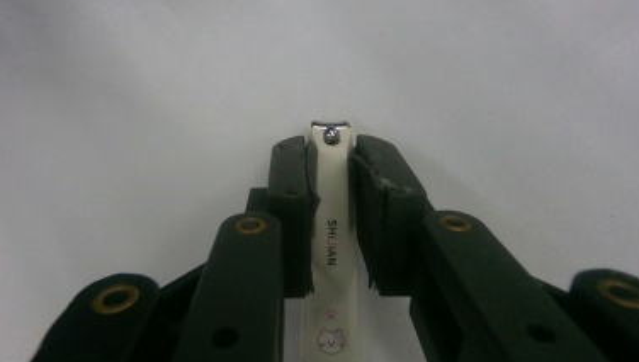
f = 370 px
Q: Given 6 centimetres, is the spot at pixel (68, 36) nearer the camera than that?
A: No
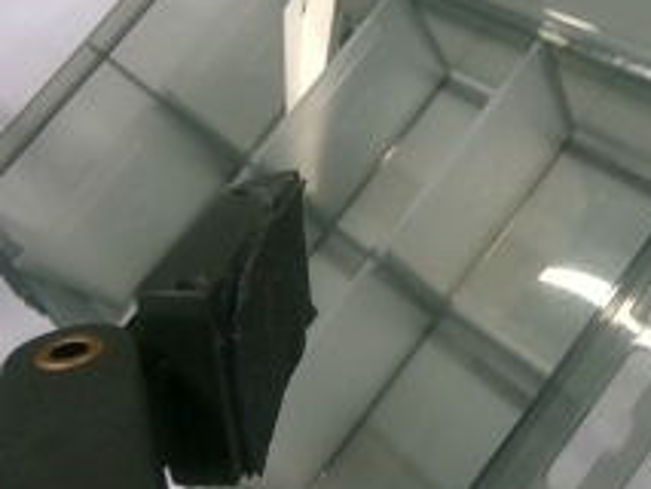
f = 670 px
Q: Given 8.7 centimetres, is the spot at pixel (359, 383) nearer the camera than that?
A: No
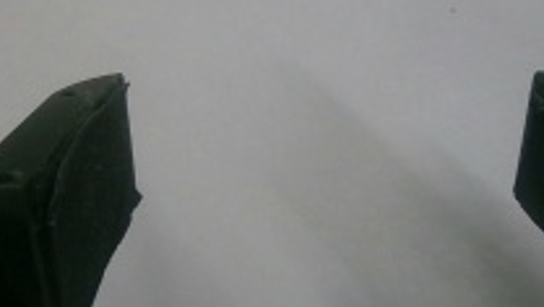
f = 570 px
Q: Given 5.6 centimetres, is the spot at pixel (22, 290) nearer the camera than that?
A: No
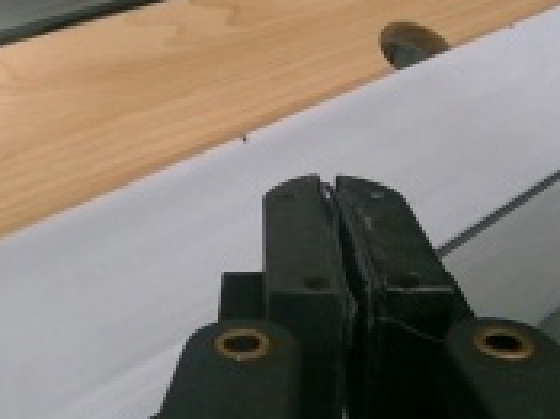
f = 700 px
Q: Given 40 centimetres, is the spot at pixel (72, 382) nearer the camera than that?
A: Yes
